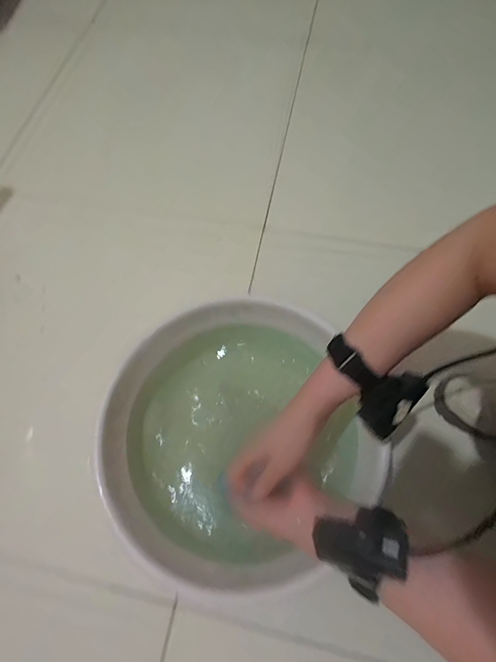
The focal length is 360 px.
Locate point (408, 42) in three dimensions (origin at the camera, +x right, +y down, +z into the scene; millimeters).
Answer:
(421, -756, 918)

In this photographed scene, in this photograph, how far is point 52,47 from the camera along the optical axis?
1.268 meters

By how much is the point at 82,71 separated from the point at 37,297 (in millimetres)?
534

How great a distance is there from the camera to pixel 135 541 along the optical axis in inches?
14.72

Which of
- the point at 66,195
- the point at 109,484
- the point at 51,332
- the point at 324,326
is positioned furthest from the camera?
the point at 66,195

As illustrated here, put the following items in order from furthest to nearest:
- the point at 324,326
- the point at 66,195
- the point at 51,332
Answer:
the point at 66,195 → the point at 51,332 → the point at 324,326

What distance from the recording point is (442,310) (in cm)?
30.3

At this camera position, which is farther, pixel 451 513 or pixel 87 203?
pixel 87 203

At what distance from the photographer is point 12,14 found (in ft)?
3.791

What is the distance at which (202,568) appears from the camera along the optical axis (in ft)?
1.283

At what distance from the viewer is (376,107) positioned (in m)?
1.029

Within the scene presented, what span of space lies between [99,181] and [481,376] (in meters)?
0.807

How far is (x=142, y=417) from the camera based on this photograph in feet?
1.668

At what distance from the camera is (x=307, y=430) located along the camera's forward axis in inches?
13.88

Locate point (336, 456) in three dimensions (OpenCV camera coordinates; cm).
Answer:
(12.3, 17.4, 49.7)

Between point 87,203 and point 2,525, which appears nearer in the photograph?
point 2,525

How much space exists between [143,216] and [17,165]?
11.11 inches

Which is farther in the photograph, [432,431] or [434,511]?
[432,431]

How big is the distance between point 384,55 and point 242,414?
3.608 feet

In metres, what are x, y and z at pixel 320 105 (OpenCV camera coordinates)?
(0.204, -0.636, 0.990)

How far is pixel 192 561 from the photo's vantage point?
39.3 centimetres

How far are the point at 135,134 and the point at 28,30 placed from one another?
88.4 centimetres

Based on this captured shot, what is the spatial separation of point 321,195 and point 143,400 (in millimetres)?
807
